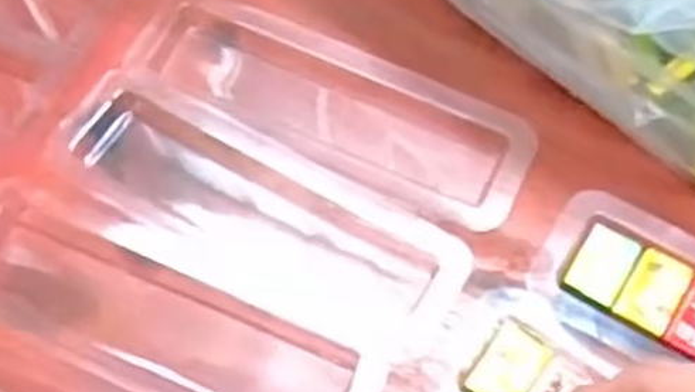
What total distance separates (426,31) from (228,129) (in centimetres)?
8.0

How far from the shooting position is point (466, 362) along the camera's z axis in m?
0.304

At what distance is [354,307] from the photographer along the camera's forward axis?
314 mm

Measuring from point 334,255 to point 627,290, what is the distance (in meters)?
0.092

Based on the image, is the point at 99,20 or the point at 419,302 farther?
the point at 99,20

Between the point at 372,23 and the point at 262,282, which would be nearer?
the point at 262,282

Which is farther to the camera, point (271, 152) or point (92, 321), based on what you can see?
point (271, 152)

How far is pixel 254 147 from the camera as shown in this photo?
13.44 inches

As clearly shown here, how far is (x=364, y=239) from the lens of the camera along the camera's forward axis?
326mm

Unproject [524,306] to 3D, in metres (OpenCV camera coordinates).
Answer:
(0.054, 0.034, 0.311)

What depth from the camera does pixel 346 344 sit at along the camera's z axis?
307 mm

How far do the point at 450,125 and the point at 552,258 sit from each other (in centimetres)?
5.8

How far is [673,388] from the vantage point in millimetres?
236

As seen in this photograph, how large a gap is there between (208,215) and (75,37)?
83mm

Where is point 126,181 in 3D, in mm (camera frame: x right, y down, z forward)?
(-71, -5, 329)

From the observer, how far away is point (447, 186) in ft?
1.093

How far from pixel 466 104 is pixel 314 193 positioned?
6.0 cm

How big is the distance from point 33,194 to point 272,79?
8.9 centimetres

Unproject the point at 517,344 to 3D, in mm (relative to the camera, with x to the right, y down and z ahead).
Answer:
(50, 44, 302)

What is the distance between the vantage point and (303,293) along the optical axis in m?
0.317

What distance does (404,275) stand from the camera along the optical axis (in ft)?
1.045
